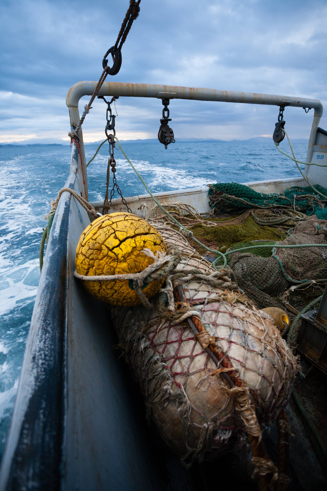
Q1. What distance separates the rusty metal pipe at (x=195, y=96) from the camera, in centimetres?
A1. 294.3

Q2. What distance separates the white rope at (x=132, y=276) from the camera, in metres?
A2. 1.057

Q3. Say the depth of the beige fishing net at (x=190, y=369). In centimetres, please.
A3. 102.5

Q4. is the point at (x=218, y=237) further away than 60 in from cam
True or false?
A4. true

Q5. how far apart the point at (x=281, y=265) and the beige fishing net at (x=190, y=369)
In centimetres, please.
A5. 135.9

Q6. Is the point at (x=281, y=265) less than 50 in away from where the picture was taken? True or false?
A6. false

